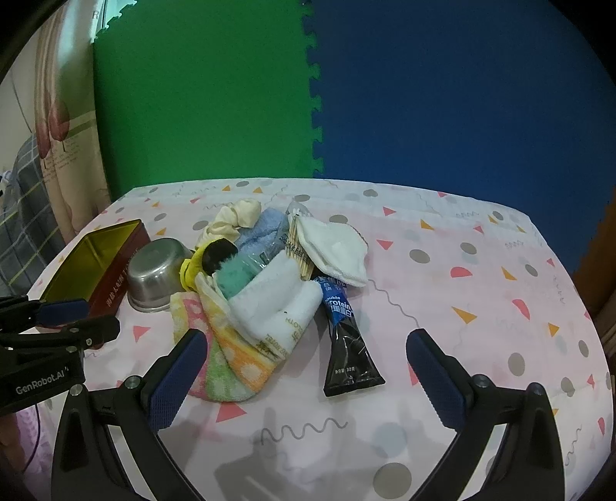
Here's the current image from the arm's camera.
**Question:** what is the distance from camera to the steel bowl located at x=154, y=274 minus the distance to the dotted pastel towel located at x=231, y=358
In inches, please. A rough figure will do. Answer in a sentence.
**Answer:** The depth of the steel bowl located at x=154, y=274 exceeds that of the dotted pastel towel located at x=231, y=358 by 3 inches.

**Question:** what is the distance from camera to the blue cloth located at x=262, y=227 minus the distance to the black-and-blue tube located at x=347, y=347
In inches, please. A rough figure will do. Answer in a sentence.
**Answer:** The depth of the blue cloth located at x=262, y=227 exceeds that of the black-and-blue tube located at x=347, y=347 by 4 inches.

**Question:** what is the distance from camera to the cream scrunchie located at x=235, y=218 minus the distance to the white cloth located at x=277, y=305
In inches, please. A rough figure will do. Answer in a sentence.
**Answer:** The depth of the cream scrunchie located at x=235, y=218 exceeds that of the white cloth located at x=277, y=305 by 3 inches.

